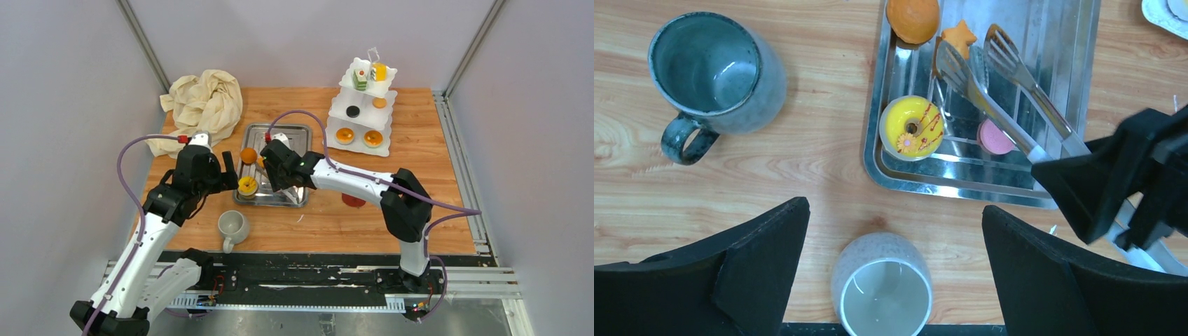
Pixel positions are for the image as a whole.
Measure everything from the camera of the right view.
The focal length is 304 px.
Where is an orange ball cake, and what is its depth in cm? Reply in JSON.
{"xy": [913, 17], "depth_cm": 31.0}
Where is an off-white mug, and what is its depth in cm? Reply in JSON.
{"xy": [883, 294], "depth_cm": 32.5}
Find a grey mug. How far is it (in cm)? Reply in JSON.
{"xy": [717, 73], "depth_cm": 30.1}
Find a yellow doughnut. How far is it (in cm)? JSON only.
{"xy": [913, 127], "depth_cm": 31.3}
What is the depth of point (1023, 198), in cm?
35.3
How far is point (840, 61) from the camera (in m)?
0.329
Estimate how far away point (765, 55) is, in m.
0.243
